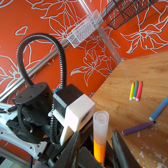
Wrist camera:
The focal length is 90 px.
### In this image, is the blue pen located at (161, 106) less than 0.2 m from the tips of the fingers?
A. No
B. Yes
A

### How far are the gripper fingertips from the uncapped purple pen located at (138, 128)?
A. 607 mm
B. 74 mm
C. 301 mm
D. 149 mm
C

